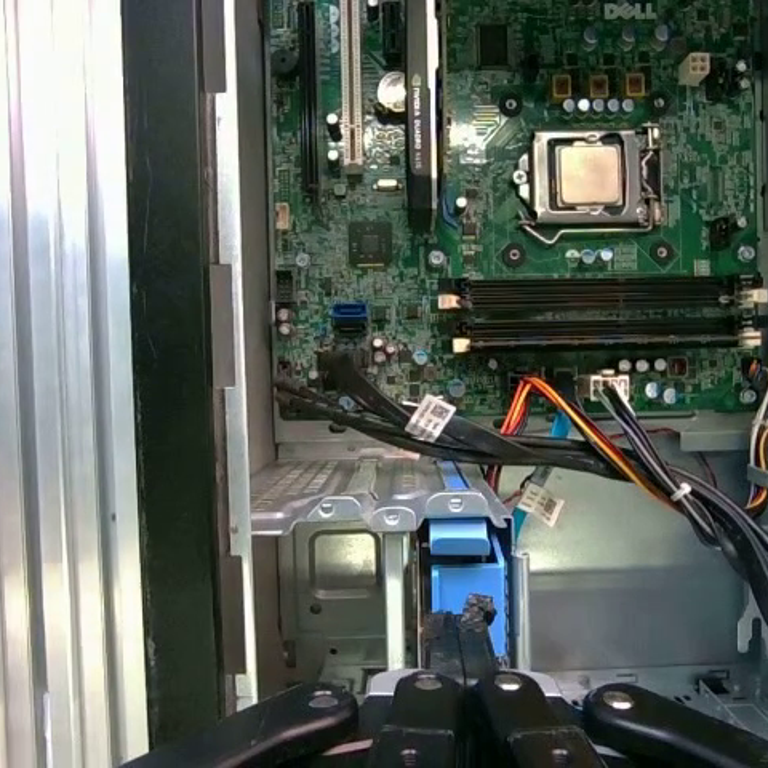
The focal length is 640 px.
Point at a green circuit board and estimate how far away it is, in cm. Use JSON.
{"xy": [540, 56], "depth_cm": 31.5}
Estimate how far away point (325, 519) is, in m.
0.176
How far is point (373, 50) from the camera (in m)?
0.310
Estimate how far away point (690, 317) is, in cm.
31.4
